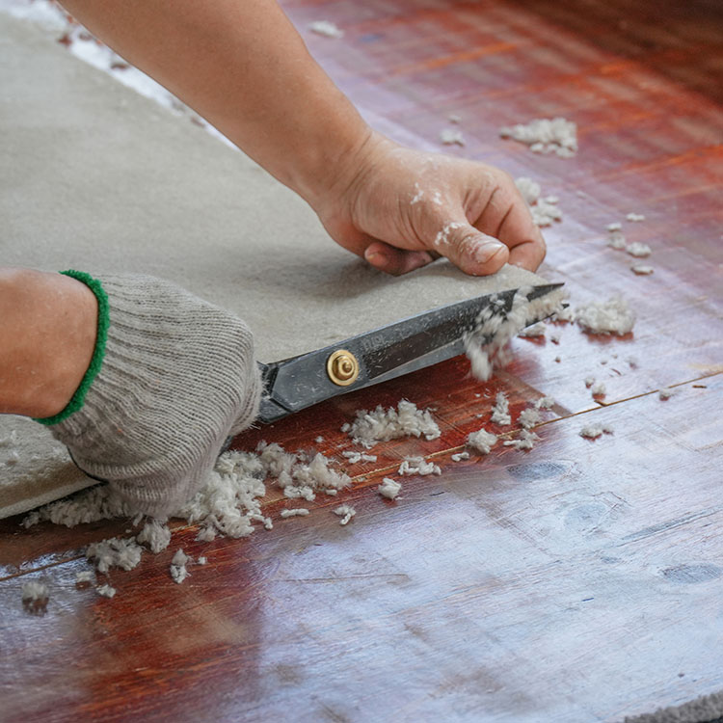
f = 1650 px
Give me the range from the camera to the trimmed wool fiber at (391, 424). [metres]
0.948 m
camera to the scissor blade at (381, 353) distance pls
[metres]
0.955 m
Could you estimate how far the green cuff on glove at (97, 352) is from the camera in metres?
0.843 m
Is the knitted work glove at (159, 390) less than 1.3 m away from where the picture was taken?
yes
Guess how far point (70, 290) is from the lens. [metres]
0.851 m
